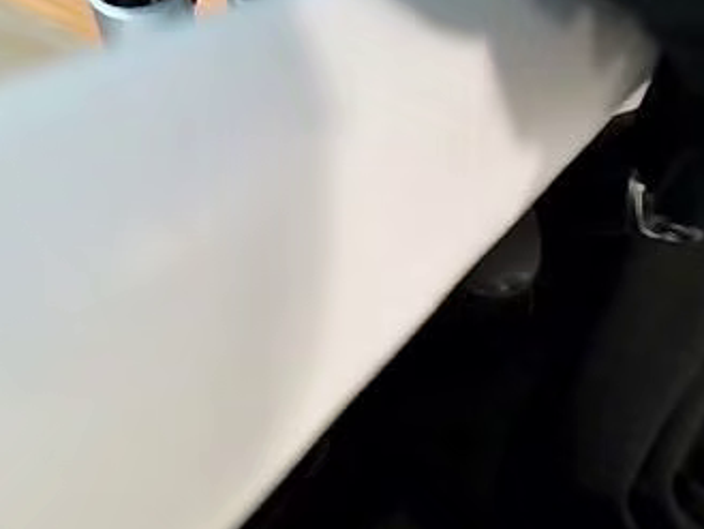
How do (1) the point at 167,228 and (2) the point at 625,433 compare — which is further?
(2) the point at 625,433

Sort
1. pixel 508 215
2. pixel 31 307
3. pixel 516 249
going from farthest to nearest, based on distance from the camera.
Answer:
pixel 516 249, pixel 508 215, pixel 31 307

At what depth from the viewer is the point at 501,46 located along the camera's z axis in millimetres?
70

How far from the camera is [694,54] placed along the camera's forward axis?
0.064 metres

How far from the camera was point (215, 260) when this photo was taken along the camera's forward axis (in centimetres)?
5.7

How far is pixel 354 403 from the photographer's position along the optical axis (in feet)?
0.403

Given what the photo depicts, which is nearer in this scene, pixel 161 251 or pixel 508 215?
pixel 161 251

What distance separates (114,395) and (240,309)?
0.041ft

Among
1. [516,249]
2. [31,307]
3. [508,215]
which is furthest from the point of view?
[516,249]

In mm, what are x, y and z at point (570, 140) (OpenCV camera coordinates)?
(25, -14, 78)

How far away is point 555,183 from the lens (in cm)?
10.1

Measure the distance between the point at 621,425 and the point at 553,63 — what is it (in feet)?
0.220

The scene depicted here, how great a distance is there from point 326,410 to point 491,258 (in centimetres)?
4.8

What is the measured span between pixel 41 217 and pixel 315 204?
0.023 metres

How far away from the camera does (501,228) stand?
0.076 meters

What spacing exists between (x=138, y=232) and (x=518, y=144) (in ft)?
0.139

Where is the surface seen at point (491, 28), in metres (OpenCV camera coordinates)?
(0.014, -0.024, 0.069)

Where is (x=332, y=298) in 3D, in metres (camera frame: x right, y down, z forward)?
(-0.002, 0.003, 0.064)

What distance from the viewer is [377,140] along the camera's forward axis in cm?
6.4

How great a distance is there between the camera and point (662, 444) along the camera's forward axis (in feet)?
0.390

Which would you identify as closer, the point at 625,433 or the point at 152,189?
the point at 152,189

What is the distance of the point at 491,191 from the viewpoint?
0.240 ft
